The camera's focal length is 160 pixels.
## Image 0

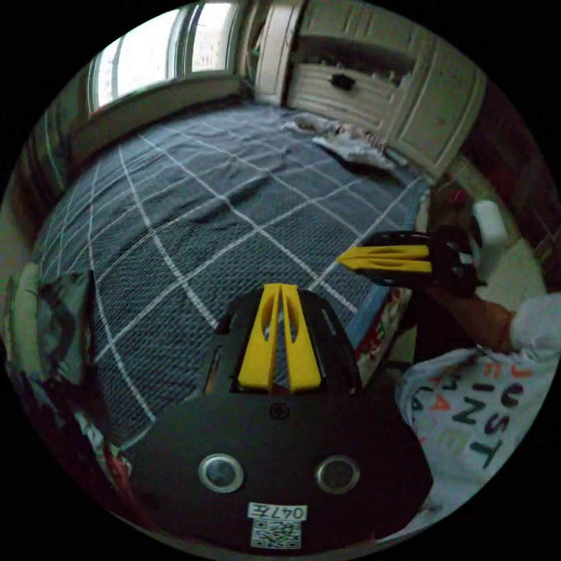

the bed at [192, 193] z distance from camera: 0.416 metres
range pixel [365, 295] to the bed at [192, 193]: 0.563 metres
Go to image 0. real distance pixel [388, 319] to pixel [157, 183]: 0.828 metres
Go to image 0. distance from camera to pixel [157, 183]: 0.421 metres
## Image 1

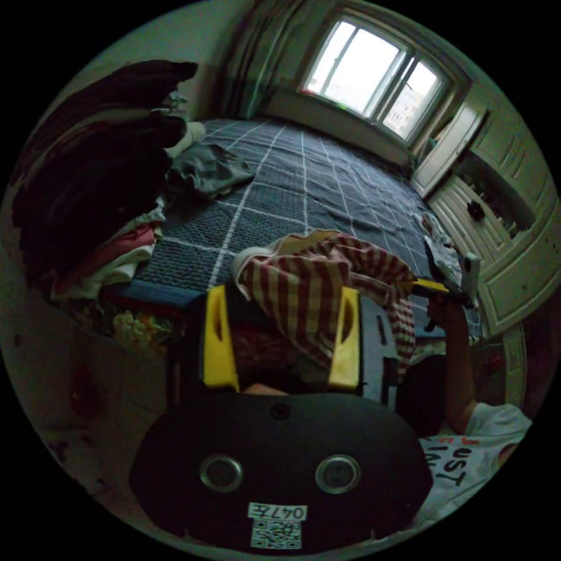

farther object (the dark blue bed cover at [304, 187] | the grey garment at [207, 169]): The dark blue bed cover
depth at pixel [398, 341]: 0.401 metres
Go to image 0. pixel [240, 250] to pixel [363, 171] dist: 0.804 metres
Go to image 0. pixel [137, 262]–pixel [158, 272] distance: 0.080 metres
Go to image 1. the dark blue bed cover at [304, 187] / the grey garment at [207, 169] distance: 0.403 metres
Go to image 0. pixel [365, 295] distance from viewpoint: 0.345 metres
